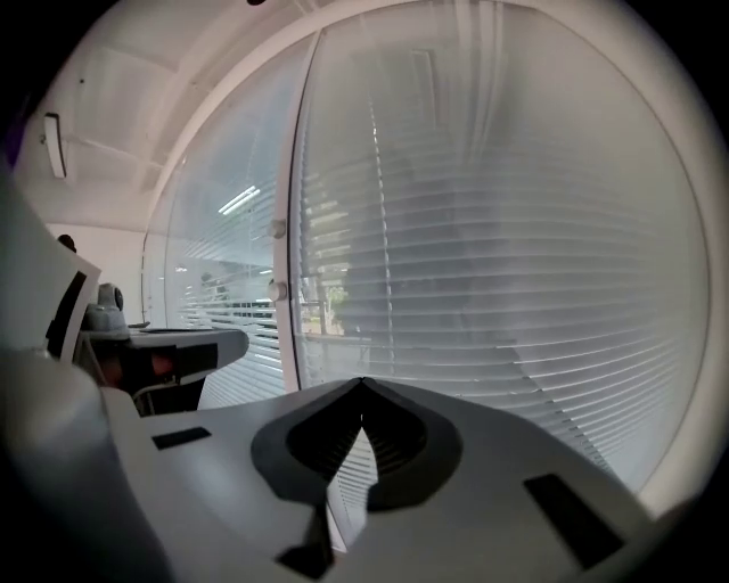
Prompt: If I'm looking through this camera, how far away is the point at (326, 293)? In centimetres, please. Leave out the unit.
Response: 25.6

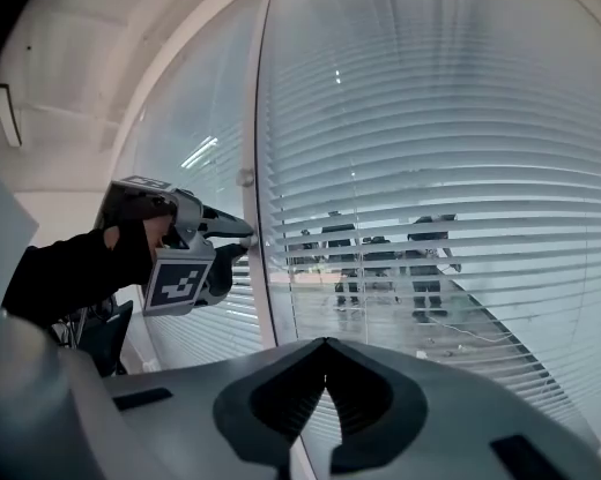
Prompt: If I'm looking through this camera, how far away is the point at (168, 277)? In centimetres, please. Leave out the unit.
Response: 11.9

